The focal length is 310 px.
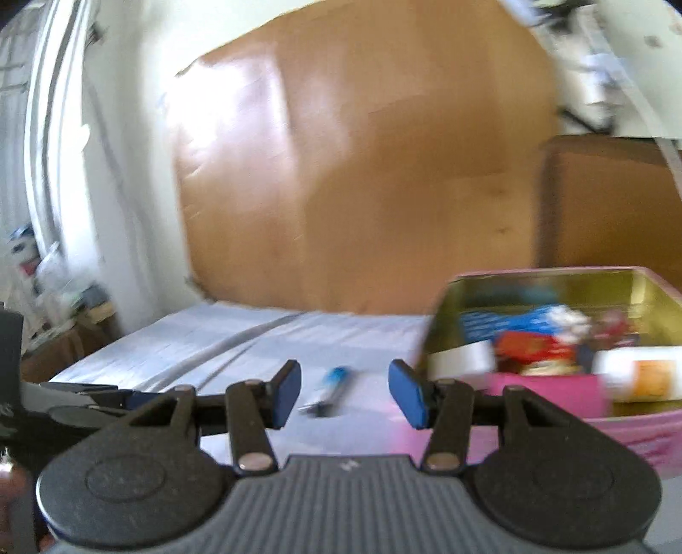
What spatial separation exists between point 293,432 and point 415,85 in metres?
0.441

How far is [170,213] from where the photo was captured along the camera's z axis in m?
0.649

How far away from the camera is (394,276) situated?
0.490 metres

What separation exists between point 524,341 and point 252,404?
303 millimetres

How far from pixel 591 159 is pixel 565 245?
0.410 ft

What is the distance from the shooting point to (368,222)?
468 mm

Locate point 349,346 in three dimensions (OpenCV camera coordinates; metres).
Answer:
(0.001, 0.074, 0.416)

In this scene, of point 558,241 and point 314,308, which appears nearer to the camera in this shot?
point 558,241

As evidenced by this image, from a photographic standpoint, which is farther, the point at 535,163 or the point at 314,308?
the point at 314,308

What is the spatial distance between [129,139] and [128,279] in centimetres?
38.1

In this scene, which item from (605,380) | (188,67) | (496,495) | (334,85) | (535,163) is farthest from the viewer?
(188,67)

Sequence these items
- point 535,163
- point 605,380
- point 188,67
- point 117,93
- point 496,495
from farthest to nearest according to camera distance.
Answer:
point 117,93 → point 188,67 → point 535,163 → point 605,380 → point 496,495

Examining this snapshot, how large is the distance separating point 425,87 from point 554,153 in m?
0.193

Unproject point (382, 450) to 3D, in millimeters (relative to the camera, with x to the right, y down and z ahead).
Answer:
(27, 126, 227)

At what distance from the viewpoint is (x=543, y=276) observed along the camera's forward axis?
37.5cm

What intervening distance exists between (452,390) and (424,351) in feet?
0.647

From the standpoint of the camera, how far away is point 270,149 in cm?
48.0

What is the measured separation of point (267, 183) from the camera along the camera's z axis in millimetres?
506

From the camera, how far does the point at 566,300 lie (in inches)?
14.49

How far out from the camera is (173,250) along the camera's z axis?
0.687m

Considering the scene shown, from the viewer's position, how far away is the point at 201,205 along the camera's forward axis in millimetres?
593

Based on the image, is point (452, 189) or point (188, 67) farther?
point (188, 67)

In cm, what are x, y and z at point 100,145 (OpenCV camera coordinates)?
(-65.2, -38.1, 57.6)
